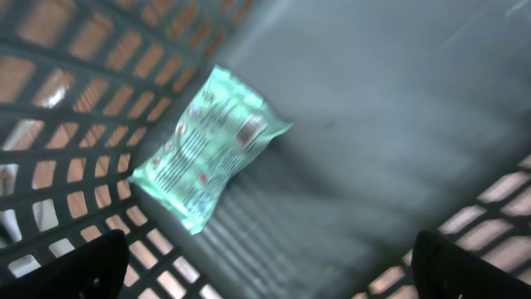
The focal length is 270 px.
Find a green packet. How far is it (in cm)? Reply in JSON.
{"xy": [227, 127], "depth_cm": 22.9}
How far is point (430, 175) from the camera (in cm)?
22.5
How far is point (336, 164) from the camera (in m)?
0.24
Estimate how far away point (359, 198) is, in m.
0.24
